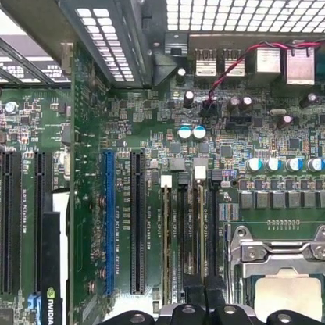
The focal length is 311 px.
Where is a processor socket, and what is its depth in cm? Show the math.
Pixel: (287, 291)
Edge pixels: (255, 295), (321, 295)
Size in the image = 321 - 255 = 66 px
Physical size ~ 4.3 cm
Depth = focal length * physical size / size in the image = 311 * 4.3 / 66 = 20.3 cm
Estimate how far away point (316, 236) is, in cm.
20.4
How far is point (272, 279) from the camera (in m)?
0.198
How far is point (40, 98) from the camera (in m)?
0.205
